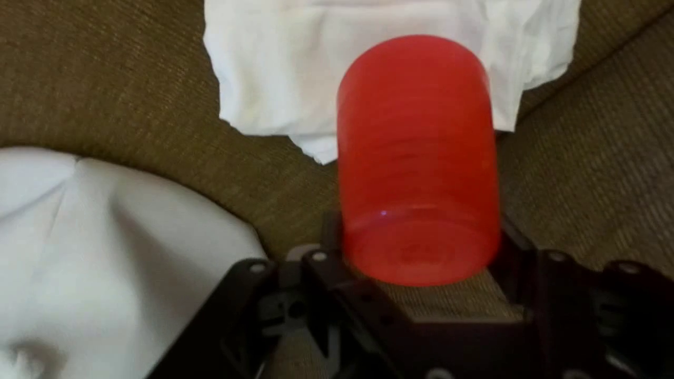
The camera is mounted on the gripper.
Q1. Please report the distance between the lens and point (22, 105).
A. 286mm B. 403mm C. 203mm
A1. A. 286mm

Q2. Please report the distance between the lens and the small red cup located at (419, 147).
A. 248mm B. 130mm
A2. B. 130mm

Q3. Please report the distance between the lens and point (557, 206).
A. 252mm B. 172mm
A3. A. 252mm

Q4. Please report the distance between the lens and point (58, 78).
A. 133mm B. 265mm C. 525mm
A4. B. 265mm

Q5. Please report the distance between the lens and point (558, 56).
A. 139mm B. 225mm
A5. B. 225mm

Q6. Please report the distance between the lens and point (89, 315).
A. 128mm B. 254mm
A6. B. 254mm

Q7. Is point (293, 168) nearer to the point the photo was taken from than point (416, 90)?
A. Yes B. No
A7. B. No

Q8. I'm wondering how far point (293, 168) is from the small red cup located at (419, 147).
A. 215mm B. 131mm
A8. A. 215mm

